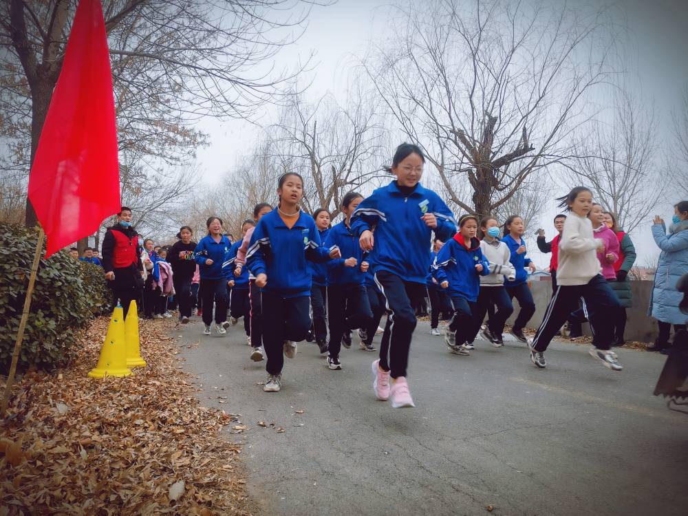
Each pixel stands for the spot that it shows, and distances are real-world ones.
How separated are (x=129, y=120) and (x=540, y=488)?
1039 centimetres

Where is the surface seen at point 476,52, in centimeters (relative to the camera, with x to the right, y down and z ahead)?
(384, -596, 1430)

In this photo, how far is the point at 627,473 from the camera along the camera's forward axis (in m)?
2.96

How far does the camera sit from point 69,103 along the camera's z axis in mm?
3521

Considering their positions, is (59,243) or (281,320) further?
(281,320)

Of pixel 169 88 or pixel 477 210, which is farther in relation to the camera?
pixel 477 210

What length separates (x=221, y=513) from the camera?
2.59 m

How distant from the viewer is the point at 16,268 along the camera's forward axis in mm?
4789

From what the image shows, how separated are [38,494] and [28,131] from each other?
430 inches

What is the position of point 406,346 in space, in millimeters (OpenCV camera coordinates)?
(553, 776, 4328)

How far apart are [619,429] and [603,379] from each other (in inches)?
85.9

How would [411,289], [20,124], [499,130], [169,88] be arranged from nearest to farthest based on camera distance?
[411,289] < [169,88] < [20,124] < [499,130]

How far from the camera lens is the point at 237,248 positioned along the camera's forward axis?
9930mm

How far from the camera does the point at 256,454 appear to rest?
343 cm

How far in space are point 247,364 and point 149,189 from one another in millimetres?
20357

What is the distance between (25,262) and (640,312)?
980 centimetres

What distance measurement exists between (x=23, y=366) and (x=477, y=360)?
5.69 metres

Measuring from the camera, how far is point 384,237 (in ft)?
14.9

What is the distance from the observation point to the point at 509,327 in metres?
12.4

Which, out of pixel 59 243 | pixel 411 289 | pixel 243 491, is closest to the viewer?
pixel 243 491

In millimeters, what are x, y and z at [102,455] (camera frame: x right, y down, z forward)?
(-1487, 1216, 3031)

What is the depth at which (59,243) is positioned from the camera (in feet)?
11.5

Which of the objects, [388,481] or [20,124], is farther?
[20,124]
